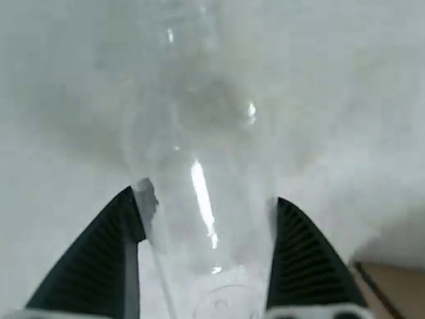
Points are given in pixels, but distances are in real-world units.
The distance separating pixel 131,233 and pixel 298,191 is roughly 6.6 cm.
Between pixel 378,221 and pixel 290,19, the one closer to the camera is pixel 290,19.
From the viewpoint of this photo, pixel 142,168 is 13.8 cm away.
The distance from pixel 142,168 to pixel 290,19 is 7.3 cm.
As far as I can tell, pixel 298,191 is 14.5 cm from the camera.
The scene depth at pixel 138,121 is 13.6 cm.
